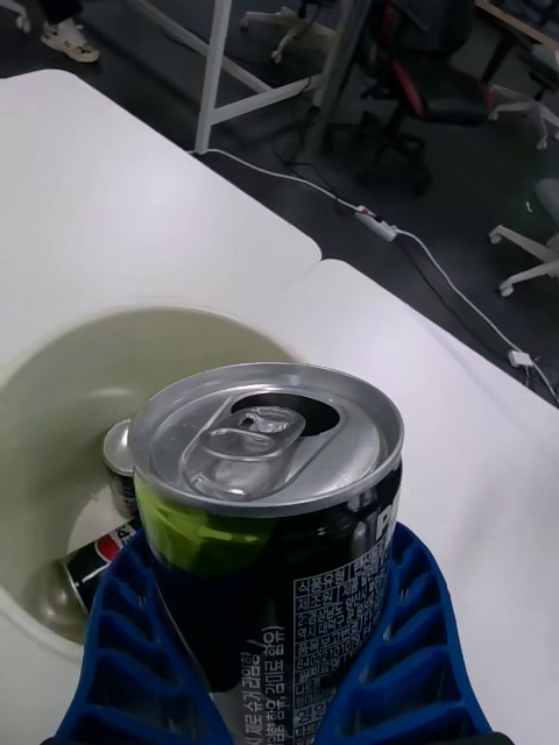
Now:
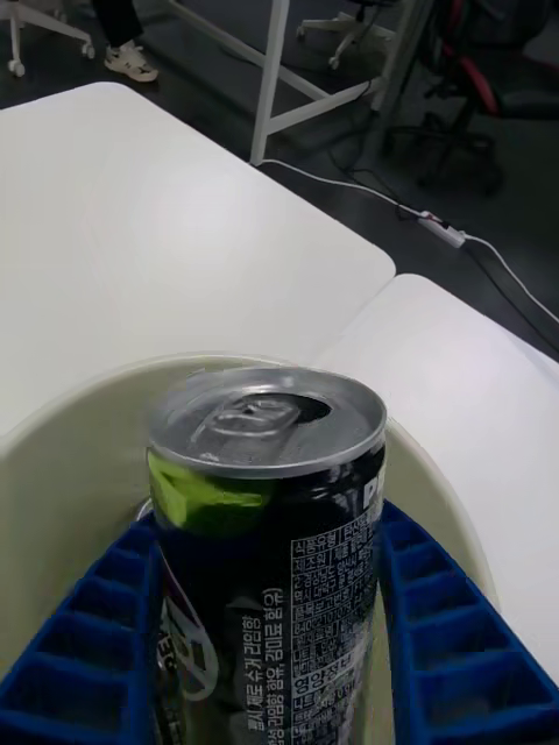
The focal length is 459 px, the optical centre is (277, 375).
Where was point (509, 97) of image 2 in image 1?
[435, 103]
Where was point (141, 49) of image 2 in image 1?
[81, 28]
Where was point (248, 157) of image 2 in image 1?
[193, 146]
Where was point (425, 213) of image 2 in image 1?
[361, 208]
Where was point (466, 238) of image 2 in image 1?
[397, 232]
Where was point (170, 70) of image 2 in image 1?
[112, 51]
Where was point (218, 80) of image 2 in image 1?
[161, 67]
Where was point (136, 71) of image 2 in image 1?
[76, 50]
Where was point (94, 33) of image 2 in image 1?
[30, 6]
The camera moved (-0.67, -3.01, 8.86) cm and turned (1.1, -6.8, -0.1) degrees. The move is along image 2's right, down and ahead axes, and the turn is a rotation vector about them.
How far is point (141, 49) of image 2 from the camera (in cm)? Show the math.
In image 1: (81, 28)
Lens distortion: small
With the camera's turn undone = (81, 28) rotated by (-1.1, 6.8, 0.1) degrees = (145, 55)
Parallax in y = 55 − 49 = 6 px, too small to triangulate
Depth ≈ 251.8 cm
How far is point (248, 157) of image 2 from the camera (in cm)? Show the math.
In image 1: (193, 146)
Lens distortion: small
With the camera's turn undone = (193, 146) rotated by (-1.1, 6.8, 0.1) degrees = (249, 160)
Parallax in y = 160 − 157 = 3 px, too small to triangulate
Depth ≈ 210.9 cm
